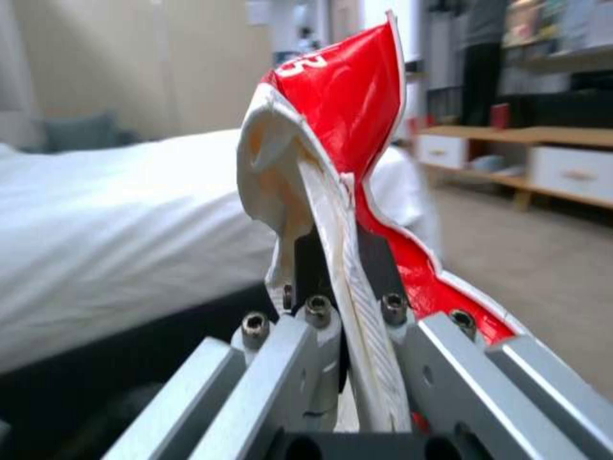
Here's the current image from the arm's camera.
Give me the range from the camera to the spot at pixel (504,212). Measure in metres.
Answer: 2.014 metres
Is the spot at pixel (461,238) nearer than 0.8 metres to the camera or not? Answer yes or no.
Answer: no
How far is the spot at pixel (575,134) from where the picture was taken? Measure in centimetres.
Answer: 170.4 centimetres
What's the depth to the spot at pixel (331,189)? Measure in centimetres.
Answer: 11.3 centimetres
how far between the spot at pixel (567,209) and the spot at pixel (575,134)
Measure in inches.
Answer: 15.5 inches
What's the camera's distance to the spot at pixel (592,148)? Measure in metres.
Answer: 1.568 metres
